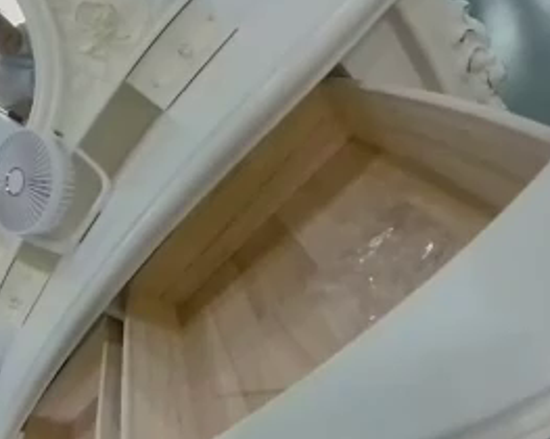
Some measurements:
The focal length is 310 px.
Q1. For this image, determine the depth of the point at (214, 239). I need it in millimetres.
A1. 355 millimetres

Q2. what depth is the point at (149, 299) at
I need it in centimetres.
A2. 34.7 centimetres

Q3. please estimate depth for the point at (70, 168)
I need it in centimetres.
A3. 37.6 centimetres

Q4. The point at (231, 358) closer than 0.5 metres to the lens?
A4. yes

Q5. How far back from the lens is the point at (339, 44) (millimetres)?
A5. 228 millimetres

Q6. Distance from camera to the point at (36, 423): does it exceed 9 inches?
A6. yes

